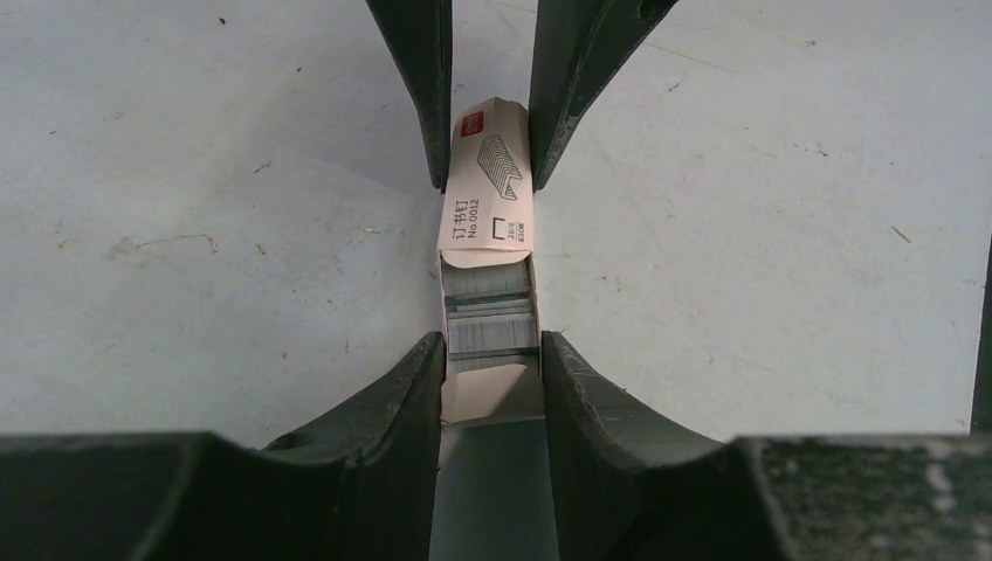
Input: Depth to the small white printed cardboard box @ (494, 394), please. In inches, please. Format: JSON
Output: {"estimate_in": 5}
